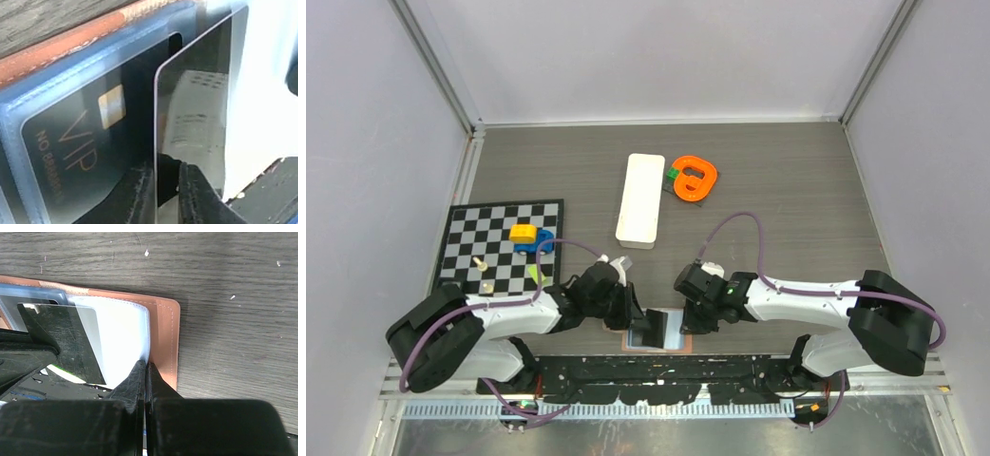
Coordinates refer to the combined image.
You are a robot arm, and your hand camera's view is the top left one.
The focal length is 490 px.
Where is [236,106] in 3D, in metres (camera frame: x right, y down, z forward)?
(0.033, -0.002, 0.179)

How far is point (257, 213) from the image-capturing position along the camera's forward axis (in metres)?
0.243

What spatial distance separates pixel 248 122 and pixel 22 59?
103 mm

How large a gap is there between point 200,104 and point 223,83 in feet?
0.044

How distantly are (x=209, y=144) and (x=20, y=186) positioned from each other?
7.2cm

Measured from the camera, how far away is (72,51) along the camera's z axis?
0.123 meters

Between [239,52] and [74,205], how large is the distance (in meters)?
0.075

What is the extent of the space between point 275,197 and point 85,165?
0.145m

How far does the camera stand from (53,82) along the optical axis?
0.120m

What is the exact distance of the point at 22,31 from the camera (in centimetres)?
11.3

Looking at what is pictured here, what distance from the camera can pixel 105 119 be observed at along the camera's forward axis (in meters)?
0.135

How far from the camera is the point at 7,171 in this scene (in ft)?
0.400

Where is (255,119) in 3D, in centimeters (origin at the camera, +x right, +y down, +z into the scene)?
(4.3, 0.3, 19.3)

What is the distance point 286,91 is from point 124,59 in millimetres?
92

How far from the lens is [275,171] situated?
23.6 cm

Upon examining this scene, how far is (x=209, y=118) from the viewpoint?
0.166 m

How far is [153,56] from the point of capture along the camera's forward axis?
13.9 cm

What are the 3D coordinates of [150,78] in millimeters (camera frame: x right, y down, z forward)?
(1, -10, 142)
